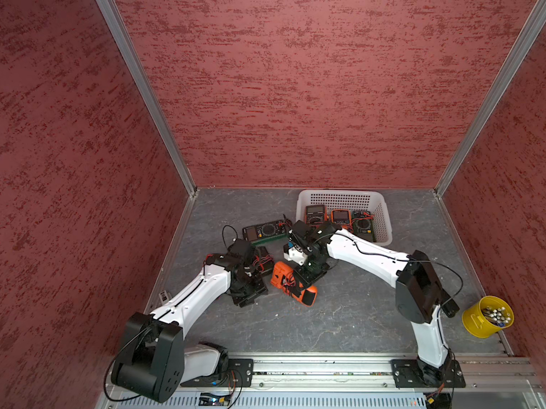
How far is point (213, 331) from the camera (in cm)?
83.0
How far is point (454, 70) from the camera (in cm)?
85.6
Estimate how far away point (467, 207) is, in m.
1.075
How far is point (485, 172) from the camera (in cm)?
97.8
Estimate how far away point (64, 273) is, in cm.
60.5
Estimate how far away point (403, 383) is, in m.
0.737
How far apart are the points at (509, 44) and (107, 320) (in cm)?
145.8
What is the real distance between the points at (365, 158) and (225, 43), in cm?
67.7
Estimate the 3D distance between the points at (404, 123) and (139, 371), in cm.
106.6
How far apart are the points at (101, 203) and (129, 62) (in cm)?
45.8
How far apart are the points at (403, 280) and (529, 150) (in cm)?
65.1
